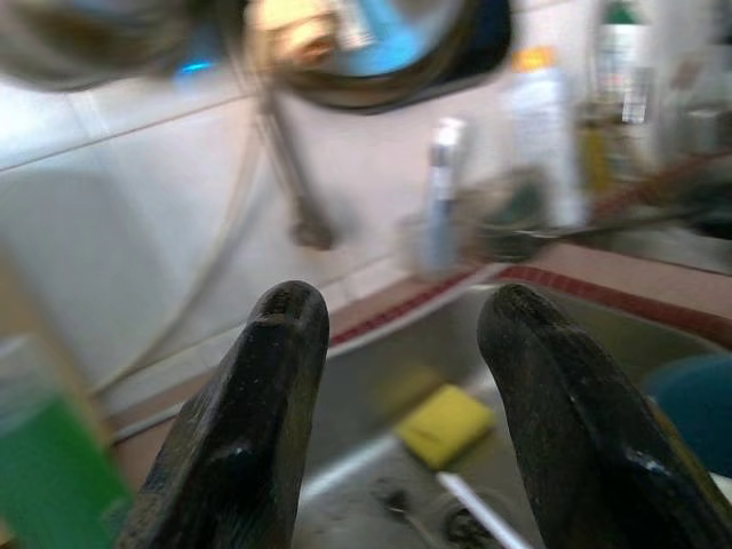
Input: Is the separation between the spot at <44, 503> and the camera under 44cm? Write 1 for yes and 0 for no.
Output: 1
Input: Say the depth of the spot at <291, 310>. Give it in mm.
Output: About 86mm.
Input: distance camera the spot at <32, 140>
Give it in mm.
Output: It's about 431mm away.
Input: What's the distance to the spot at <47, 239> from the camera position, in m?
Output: Around 0.45m.
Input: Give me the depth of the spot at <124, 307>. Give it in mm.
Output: I'd say 487mm.
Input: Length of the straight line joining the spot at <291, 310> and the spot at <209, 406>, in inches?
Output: About 1in.
